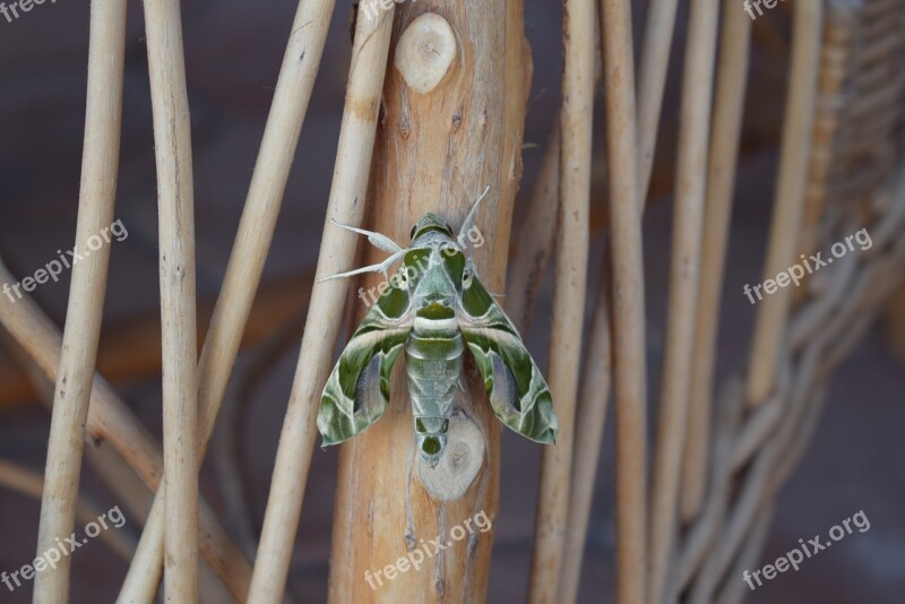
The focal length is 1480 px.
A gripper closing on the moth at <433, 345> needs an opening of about 6 cm.
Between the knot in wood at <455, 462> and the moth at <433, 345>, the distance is 3 cm.
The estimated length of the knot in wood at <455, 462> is 2 cm.
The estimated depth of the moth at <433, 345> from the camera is 35 cm.
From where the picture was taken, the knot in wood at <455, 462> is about 36 cm away.
